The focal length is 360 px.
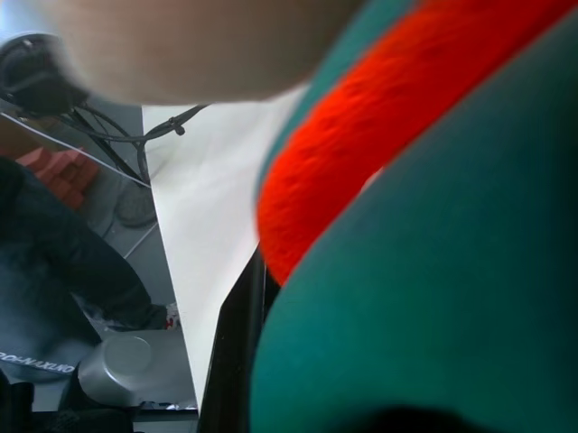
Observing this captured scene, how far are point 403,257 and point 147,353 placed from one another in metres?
0.430

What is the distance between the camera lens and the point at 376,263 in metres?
0.062

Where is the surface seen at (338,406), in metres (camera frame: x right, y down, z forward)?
(0.009, 0.033, 0.061)

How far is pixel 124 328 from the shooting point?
96.1 centimetres

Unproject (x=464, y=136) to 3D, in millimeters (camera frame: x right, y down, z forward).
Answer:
(31, -14, 60)

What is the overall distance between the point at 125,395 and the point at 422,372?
16.31 inches

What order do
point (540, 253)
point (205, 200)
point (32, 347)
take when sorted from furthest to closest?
point (32, 347) > point (205, 200) > point (540, 253)

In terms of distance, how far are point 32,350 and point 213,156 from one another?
64.0 centimetres

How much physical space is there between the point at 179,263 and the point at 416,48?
301mm

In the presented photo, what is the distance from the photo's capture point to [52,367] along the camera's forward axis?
0.735 meters

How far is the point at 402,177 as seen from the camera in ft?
0.209

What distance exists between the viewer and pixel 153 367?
1.340 feet

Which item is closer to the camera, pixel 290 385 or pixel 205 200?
pixel 290 385

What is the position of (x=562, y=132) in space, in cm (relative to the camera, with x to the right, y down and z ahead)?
(4.4, -1.3, 5.6)

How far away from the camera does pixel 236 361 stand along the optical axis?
0.068 metres

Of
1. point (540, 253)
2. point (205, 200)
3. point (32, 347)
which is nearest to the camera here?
point (540, 253)

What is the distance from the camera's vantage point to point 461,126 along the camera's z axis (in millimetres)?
61

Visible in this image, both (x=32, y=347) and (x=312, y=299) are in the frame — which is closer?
(x=312, y=299)

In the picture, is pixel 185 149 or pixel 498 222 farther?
pixel 185 149

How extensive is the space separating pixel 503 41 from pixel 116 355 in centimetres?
44.5

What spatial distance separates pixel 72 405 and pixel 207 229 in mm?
242

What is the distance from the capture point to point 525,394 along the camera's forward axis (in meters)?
0.055

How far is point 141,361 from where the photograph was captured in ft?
1.331
